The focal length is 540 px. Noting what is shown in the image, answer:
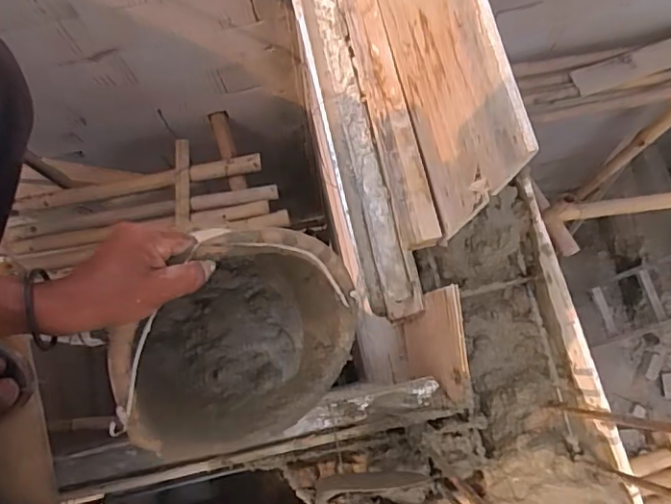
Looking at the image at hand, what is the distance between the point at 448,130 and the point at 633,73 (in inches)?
88.33

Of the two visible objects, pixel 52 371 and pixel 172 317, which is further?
pixel 52 371

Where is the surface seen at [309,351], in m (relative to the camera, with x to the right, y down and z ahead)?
(-0.031, 0.115, 0.623)

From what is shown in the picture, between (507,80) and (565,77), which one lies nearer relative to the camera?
(507,80)

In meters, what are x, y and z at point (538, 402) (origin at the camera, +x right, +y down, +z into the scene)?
(0.246, 0.182, 0.653)

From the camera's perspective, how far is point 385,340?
5.934ft

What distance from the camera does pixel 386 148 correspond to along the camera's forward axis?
65.8cm

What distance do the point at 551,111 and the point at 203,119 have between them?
1.569 meters

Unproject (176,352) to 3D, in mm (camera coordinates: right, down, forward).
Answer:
(-177, 112, 600)

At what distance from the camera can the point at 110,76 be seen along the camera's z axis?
1973mm

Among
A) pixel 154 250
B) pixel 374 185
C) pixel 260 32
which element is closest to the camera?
pixel 154 250

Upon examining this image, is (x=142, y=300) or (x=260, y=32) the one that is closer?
(x=142, y=300)

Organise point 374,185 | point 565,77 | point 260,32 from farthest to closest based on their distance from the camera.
point 565,77 → point 260,32 → point 374,185

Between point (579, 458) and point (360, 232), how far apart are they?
467 mm

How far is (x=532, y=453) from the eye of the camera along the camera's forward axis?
2.012 ft

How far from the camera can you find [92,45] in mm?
1820

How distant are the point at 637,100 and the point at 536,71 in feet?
1.552

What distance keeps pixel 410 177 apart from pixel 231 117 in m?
2.025

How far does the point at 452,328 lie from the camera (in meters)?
0.594

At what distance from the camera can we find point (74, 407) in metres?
1.519

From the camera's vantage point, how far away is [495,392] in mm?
678

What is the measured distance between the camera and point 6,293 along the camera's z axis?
376mm

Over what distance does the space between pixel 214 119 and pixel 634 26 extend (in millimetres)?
1925
